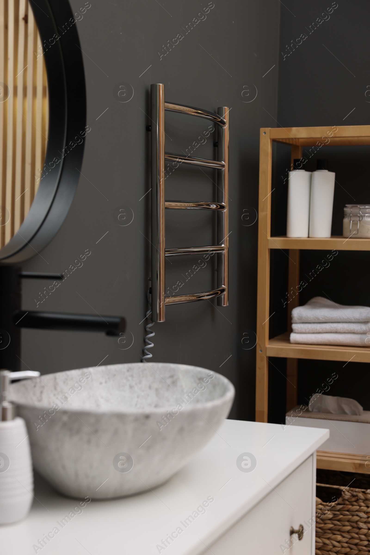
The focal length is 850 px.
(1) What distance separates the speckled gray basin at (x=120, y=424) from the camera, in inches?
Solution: Measured from the camera, the speckled gray basin at (x=120, y=424) is 50.8 inches away.
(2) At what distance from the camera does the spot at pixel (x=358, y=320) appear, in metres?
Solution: The range from the camera to the spot at pixel (x=358, y=320) is 2.293 metres.
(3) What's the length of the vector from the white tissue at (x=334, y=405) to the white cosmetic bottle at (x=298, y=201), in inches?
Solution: The distance of the white tissue at (x=334, y=405) from the white cosmetic bottle at (x=298, y=201) is about 24.0 inches.
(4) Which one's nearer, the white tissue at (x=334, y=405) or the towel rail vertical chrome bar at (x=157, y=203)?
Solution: Depth-wise, of the white tissue at (x=334, y=405) and the towel rail vertical chrome bar at (x=157, y=203), the nearer is the towel rail vertical chrome bar.
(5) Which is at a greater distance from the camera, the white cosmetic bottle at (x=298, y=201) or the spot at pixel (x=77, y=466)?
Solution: Of the white cosmetic bottle at (x=298, y=201) and the spot at pixel (x=77, y=466), the one sitting further away is the white cosmetic bottle at (x=298, y=201).
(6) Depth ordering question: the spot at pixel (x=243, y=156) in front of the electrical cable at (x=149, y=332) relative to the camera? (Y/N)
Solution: N
